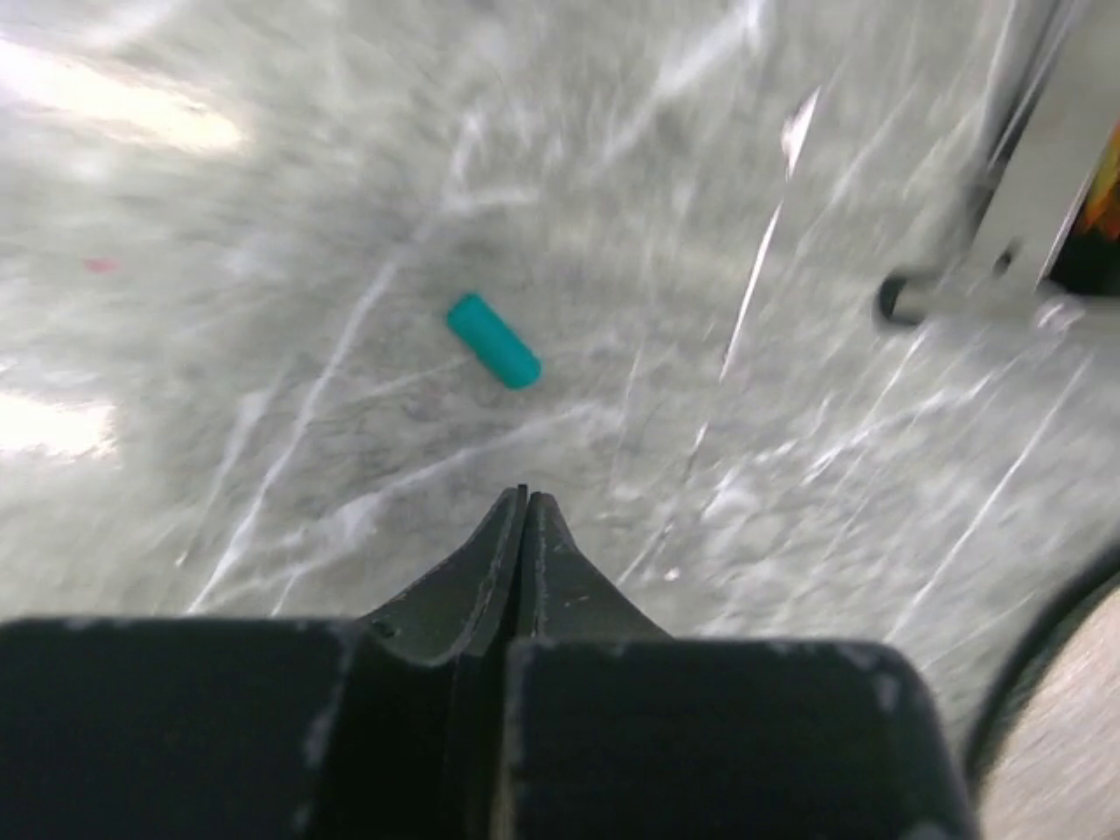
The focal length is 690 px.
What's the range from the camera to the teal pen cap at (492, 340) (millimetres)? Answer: 194 mm
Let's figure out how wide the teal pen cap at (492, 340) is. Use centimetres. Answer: 1.3 cm
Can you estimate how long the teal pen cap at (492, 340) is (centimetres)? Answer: 3.1 cm
